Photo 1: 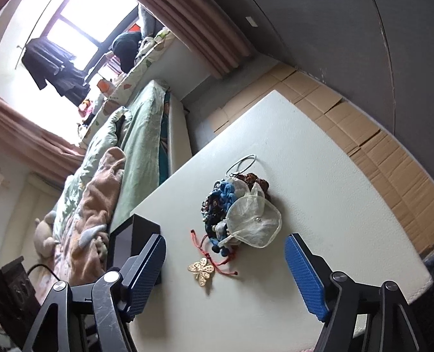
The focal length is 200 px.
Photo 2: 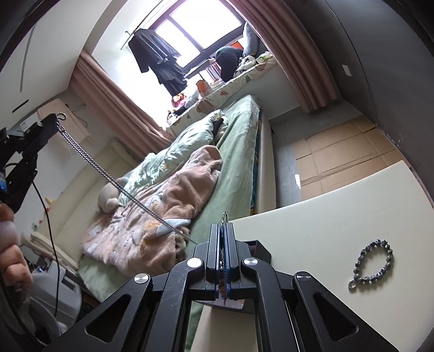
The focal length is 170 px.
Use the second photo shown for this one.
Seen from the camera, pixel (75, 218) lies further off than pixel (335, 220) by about 1.251 meters.
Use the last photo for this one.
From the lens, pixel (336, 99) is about 1.244 meters away.
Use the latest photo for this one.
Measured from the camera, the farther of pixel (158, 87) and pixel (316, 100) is pixel (158, 87).
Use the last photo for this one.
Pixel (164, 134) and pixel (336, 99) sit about 1.973 meters from each other.
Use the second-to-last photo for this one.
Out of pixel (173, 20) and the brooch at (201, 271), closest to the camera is the brooch at (201, 271).
